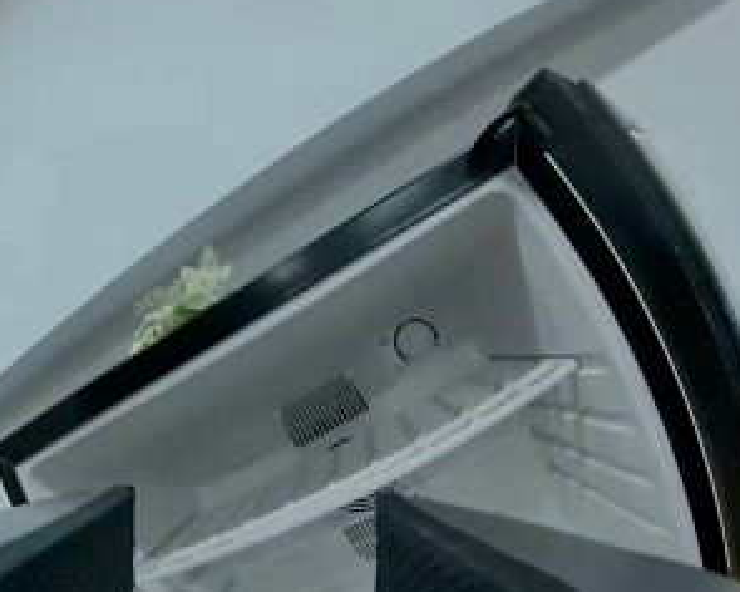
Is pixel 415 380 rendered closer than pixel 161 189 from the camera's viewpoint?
Yes

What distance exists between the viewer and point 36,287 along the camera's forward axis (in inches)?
22.63

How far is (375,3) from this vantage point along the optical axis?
0.663 m

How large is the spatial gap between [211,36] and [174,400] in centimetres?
77.1

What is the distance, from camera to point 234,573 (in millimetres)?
335

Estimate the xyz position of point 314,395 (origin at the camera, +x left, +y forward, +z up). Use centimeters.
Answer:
(5.5, 38.7, -10.3)

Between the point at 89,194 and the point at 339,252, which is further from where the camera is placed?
the point at 89,194

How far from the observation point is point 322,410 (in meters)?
0.385

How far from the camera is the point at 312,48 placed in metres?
0.647

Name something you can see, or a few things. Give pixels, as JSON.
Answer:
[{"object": "white wire shelf", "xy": [432, 425]}]

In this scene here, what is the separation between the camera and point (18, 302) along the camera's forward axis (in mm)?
569

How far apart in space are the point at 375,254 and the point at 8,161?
98.0 centimetres

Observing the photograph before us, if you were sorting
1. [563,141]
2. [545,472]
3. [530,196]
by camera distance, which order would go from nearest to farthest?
[563,141]
[530,196]
[545,472]

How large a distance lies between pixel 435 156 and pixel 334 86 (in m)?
0.239

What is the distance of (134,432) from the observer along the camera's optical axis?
0.215 m

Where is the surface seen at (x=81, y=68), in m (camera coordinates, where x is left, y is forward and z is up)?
(0.625, 0.641, 0.554)

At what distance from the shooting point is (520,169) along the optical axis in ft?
0.681

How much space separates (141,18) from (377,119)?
596 mm
